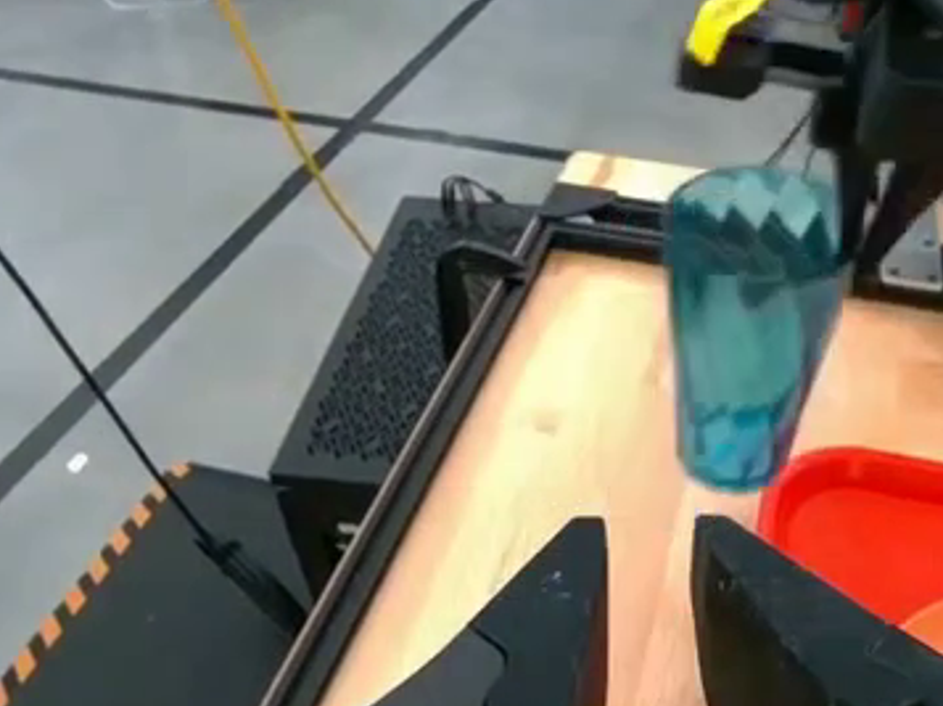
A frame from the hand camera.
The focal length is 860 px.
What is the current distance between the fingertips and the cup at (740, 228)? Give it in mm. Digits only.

278

